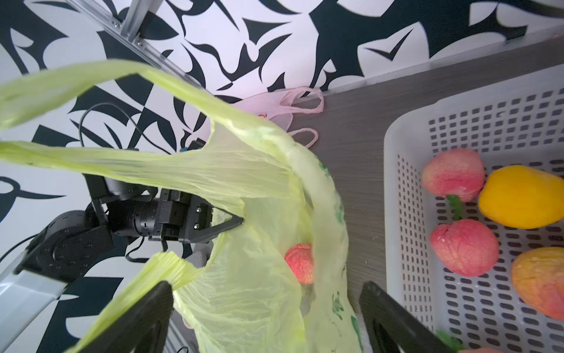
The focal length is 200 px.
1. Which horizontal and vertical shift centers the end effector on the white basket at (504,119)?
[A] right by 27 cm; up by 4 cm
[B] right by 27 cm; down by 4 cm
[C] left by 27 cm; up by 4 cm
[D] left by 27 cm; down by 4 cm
A
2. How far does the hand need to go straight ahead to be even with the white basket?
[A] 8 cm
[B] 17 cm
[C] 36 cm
B
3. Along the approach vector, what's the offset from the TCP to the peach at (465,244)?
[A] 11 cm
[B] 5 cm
A
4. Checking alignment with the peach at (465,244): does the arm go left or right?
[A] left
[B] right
B
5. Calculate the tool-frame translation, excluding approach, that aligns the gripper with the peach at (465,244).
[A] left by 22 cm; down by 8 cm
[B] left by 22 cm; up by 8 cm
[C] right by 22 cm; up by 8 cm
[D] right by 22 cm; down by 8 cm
D
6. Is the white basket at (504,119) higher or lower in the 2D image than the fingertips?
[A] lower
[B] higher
B
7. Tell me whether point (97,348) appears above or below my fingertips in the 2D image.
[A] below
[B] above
A
